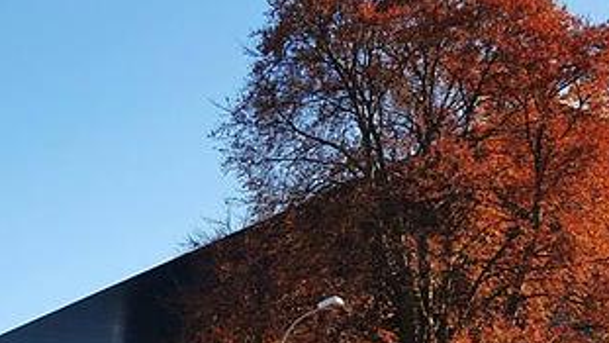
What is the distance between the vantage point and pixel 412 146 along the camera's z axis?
29771 mm

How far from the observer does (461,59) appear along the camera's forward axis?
28.7 meters

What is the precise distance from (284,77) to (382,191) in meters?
5.27

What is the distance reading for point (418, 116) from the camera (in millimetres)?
29974

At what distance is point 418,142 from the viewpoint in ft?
97.0

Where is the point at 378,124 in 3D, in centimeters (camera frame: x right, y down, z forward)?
(222, -139, 3023)

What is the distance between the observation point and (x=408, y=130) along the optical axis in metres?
30.3

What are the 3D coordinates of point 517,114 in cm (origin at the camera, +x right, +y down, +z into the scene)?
(599, -157, 2855)

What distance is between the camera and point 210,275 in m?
34.8

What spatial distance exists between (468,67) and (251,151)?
7.05 meters

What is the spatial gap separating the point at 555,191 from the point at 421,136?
435cm

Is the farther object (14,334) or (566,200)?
(14,334)

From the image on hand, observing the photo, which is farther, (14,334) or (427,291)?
(14,334)

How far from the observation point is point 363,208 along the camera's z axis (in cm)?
2778

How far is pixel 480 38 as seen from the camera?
28827 mm

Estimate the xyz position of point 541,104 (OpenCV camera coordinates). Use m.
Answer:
(6.45, -1.79, 27.76)

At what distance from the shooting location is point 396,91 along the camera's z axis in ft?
97.7

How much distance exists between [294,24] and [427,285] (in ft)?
29.3

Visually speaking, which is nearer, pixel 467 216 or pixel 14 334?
pixel 467 216

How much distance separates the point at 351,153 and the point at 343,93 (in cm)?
188

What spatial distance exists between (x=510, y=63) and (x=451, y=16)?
2177mm
